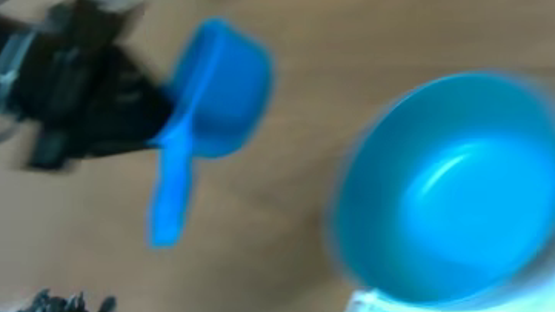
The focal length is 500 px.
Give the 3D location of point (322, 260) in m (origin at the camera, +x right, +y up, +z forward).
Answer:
(0.045, -0.102, 0.489)

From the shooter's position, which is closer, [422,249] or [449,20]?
[422,249]

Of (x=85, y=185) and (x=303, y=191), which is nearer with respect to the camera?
(x=303, y=191)

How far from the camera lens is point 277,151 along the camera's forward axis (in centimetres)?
63.9

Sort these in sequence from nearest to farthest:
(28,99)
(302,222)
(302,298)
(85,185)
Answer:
(28,99)
(302,298)
(302,222)
(85,185)

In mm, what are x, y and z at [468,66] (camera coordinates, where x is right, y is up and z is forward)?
(197, 92, 495)

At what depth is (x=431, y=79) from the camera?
0.52 meters

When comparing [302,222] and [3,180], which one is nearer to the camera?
[302,222]

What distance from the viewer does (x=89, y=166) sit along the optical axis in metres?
0.96

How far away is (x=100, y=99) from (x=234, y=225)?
1.093 ft

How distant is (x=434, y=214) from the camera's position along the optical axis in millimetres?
383

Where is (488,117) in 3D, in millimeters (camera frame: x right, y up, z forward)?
(156, 28, 353)

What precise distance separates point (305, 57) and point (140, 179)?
13.68 inches

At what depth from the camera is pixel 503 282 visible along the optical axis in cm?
27.0

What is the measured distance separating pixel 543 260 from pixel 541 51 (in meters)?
0.23

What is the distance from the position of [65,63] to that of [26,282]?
30.15 inches

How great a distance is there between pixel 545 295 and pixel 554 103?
17.8 centimetres

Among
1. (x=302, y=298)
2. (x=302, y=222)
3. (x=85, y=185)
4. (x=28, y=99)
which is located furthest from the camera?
(x=85, y=185)

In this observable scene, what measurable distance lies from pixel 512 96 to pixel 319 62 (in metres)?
0.40

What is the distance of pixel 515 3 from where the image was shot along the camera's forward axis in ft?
1.62

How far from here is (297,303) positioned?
18.99 inches

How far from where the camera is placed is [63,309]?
0.09m

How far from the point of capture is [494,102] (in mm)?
336
